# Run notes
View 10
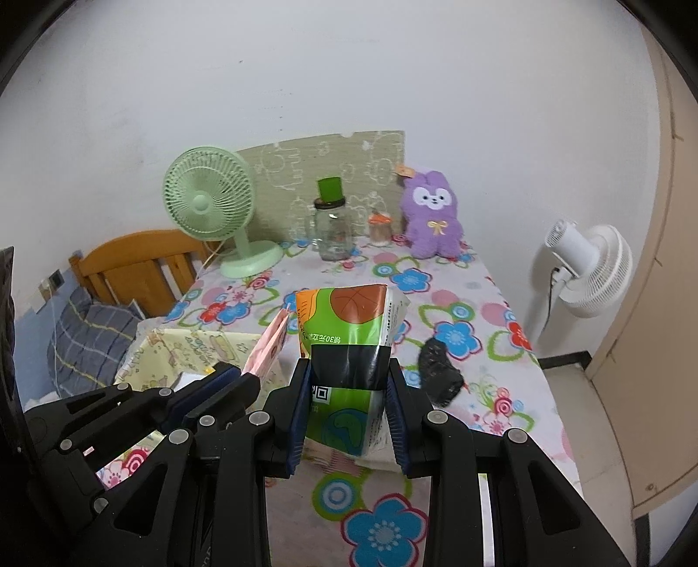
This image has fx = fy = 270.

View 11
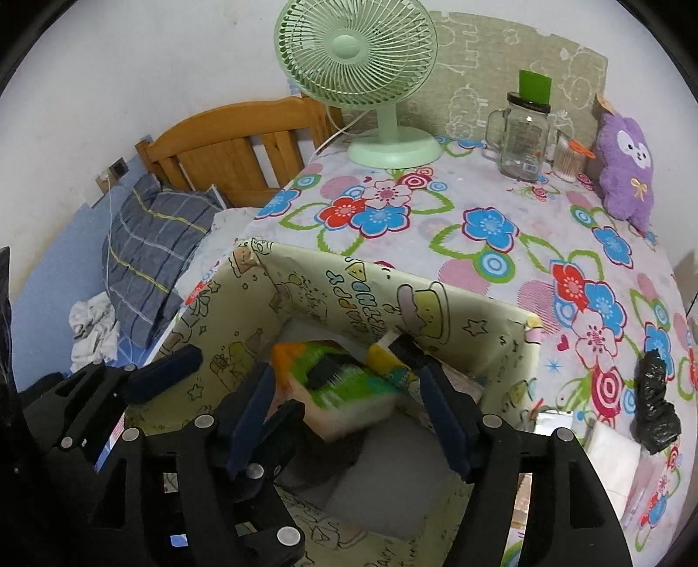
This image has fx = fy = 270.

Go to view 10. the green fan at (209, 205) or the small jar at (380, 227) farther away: the small jar
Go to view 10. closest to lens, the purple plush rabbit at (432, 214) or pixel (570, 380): the purple plush rabbit at (432, 214)
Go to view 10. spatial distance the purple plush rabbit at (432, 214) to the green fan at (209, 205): 466 mm
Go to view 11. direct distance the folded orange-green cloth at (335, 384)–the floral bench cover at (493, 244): 235 mm
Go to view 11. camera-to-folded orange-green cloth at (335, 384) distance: 144 mm
